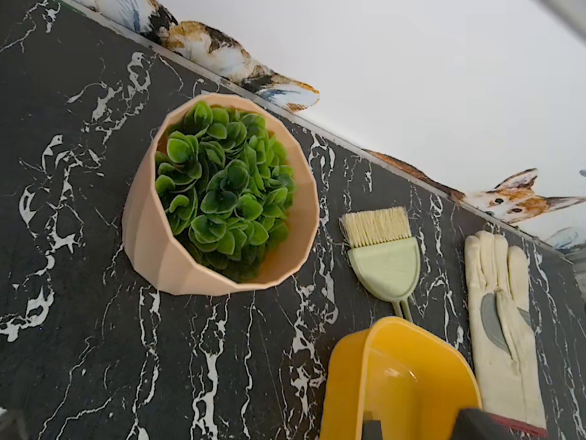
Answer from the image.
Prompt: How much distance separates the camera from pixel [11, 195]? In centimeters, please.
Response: 31.5 centimetres.

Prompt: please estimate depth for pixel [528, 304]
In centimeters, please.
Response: 72.2 centimetres.

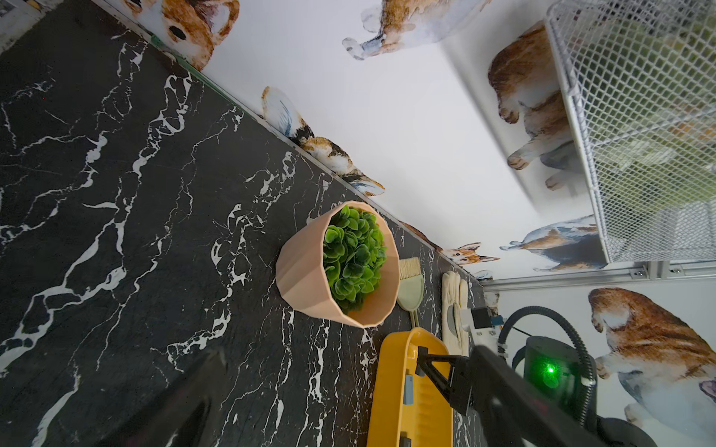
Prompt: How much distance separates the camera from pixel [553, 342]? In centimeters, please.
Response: 32.1 centimetres.

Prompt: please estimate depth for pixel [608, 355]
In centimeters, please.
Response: 67.2 centimetres.

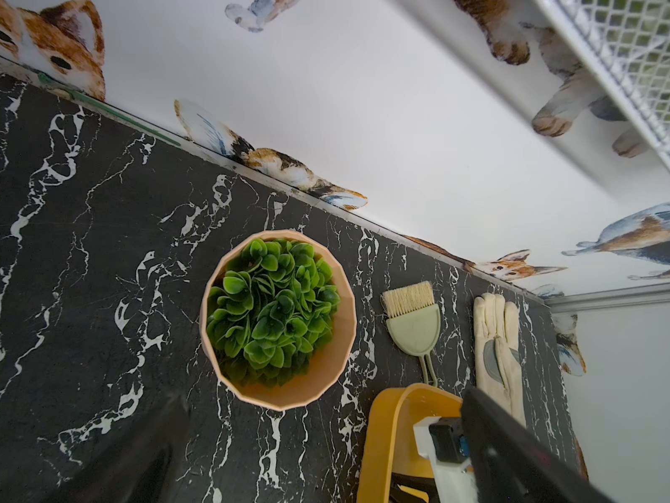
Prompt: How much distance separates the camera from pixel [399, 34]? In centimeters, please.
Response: 23.8 centimetres.

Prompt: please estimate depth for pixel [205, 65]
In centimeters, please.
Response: 27.8 centimetres.

